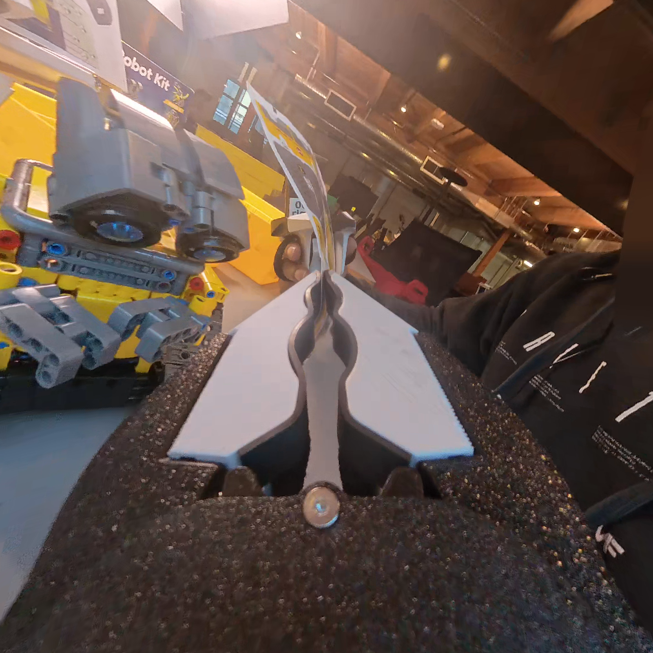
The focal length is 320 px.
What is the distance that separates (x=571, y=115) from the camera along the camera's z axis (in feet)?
10.848

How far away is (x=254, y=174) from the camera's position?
100.9 centimetres

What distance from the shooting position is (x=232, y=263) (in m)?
0.555

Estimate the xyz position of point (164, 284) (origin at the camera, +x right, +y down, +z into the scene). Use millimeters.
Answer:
(-93, -25, 181)

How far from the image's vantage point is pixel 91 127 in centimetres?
11.9

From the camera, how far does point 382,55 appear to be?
3233mm

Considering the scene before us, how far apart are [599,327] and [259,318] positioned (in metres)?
0.331

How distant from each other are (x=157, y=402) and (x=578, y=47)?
4701mm

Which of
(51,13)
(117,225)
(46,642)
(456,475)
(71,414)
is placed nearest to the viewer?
(46,642)

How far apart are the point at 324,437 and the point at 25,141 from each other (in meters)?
0.437

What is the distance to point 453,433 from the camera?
70 mm

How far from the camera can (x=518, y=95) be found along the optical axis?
11.012 ft

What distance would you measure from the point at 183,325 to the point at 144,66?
65.1 cm

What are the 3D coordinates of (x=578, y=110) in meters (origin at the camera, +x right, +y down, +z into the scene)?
(2.743, -2.370, 3.275)

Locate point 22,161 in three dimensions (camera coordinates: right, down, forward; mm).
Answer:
(-169, -92, 171)

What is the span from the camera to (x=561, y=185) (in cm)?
382.5

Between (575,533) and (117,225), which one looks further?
(117,225)

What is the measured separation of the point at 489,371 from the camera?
37.6cm

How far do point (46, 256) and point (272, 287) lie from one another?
0.431 meters

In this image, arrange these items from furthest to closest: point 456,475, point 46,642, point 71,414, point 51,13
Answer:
1. point 51,13
2. point 71,414
3. point 456,475
4. point 46,642

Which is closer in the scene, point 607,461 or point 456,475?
point 456,475

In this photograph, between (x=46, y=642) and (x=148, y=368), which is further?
(x=148, y=368)

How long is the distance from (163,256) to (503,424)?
170 mm
